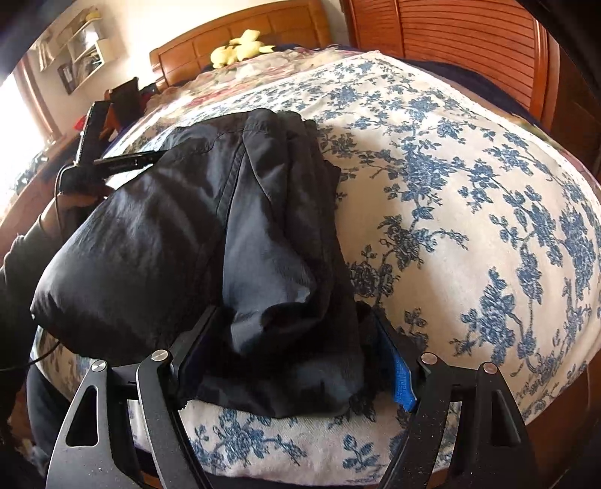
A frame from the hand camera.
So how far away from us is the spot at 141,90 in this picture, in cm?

About 124.2 centimeters.

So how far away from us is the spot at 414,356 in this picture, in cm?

About 7.1 centimeters.

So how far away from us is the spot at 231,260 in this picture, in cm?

About 11.7 centimeters.

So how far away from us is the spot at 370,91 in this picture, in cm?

About 36.0 centimeters.

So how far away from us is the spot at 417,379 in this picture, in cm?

About 6.1 centimeters.

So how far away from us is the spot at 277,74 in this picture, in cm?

About 76.1 centimeters.

